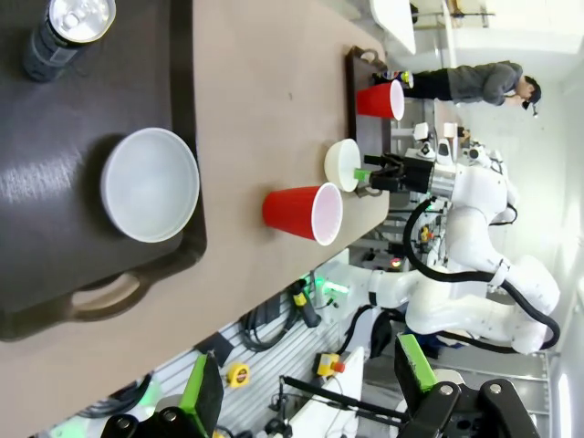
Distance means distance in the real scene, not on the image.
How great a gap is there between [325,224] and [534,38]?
488.9 cm

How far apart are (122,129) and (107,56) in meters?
0.085

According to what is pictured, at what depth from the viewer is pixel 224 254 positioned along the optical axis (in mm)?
545

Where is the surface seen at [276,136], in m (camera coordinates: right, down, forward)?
(-0.016, -0.177, 0.637)

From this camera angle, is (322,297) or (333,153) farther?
(322,297)

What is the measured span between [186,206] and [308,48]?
0.529 m

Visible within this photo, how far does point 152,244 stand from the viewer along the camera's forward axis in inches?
15.31

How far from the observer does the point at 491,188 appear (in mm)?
573

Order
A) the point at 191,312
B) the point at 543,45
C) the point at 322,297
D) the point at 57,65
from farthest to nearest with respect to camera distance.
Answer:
the point at 543,45 > the point at 322,297 > the point at 191,312 > the point at 57,65

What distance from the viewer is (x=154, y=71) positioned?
0.342 m

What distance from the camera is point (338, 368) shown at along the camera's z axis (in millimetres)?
1547

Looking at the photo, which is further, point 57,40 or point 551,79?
point 551,79

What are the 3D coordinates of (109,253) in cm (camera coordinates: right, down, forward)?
(-19.7, 3.0, 33.5)

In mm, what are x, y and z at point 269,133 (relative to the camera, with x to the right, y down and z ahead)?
(-29, -176, 613)

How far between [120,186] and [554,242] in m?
5.173

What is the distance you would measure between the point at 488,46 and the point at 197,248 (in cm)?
485.5

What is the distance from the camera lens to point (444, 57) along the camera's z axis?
3.498 meters

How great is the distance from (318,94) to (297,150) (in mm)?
177

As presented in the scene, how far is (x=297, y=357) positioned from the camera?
1279 mm

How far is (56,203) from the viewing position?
0.888 ft

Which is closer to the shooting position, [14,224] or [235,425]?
[14,224]

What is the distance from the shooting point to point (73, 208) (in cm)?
28.9

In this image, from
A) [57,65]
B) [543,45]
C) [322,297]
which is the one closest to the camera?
[57,65]
